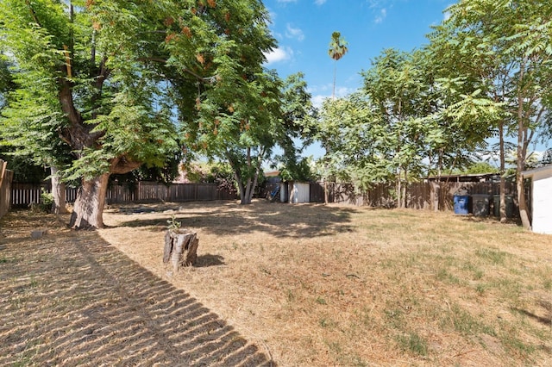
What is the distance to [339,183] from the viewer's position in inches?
787

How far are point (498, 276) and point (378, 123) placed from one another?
12.2 m

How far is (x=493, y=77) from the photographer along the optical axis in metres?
9.97

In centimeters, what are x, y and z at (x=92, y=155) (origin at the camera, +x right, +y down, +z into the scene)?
(-440, -67, 633)

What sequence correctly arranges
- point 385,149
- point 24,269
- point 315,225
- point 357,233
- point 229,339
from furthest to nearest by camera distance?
point 385,149 → point 315,225 → point 357,233 → point 24,269 → point 229,339

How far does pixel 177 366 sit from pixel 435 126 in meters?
14.4

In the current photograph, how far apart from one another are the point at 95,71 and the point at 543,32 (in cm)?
1213

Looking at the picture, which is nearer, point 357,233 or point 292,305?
point 292,305

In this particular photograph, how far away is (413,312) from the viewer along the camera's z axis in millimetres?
3199

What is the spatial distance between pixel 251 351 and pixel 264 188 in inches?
884

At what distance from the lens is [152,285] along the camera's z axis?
146 inches

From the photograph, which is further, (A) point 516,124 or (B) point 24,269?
(A) point 516,124

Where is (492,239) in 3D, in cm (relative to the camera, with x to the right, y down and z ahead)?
(614, 158, 749)

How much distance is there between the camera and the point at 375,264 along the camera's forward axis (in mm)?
4988

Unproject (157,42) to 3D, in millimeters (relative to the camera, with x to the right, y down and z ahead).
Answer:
(-3068, -3649, 6824)

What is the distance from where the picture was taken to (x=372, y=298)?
3535 millimetres

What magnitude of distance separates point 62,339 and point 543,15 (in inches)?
498

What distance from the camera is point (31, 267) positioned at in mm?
4301

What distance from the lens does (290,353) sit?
2.36 metres

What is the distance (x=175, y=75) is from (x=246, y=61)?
7.16 ft

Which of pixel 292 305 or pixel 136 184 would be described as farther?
pixel 136 184

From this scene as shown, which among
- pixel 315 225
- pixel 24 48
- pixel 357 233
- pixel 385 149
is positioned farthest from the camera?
pixel 385 149

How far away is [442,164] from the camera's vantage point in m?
14.6
